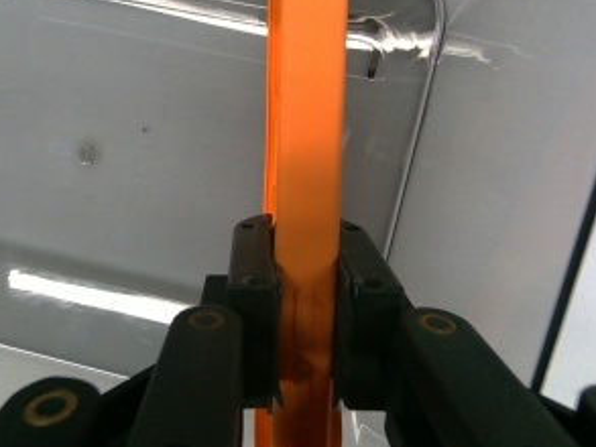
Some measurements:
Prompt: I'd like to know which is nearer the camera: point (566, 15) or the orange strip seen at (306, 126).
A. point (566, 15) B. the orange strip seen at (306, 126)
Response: B

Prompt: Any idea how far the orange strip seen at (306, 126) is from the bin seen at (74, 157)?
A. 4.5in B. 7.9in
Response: A

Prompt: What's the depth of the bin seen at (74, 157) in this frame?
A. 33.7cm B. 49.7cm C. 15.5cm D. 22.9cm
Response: C

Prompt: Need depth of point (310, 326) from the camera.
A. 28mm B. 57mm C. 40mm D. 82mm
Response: D

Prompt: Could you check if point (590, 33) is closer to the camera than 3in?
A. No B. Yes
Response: A

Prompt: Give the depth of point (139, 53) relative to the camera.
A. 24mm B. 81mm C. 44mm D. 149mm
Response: D

